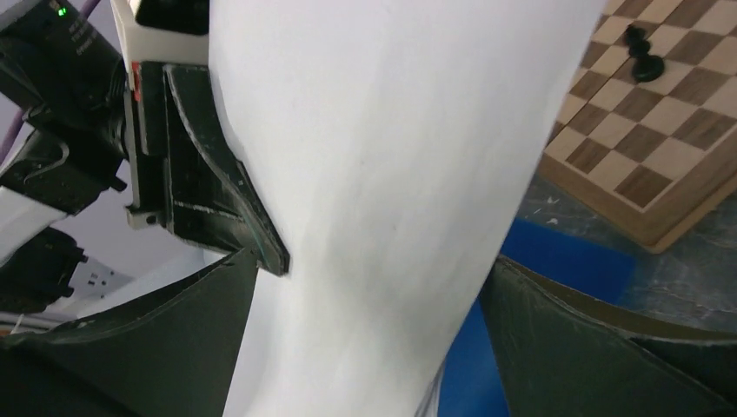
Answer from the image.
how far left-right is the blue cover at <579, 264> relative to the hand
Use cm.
20.3 to the right
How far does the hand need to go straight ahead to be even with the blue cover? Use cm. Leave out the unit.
10.3
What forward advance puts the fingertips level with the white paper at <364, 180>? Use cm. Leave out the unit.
2.5
